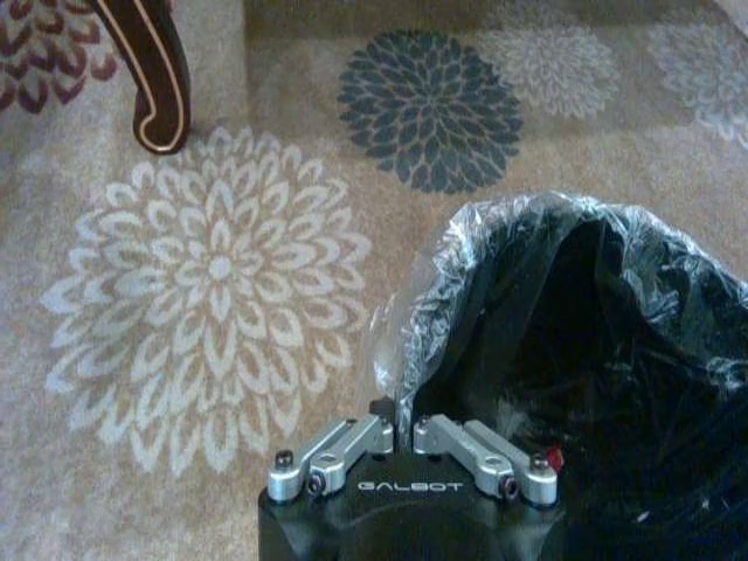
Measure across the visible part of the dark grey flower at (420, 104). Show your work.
True size ≈ 34.1 cm
Endpoints: (349, 62), (506, 156)
Size in pixels = √((506 - 349)² + (156 - 62)²) = 183 px
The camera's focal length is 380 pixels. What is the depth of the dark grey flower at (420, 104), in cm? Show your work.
Distance from the camera = focal length · true size / size in pixels = 380 · 34.1 / 183 = 70.8 cm
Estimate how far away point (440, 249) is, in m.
0.200
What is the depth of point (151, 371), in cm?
48.1
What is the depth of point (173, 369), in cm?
48.5
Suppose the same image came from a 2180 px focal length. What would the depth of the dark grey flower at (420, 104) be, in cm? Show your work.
Distance from the camera = focal length · true size / size in pixels = 2180 · 34.1 / 183 = 406.2 cm
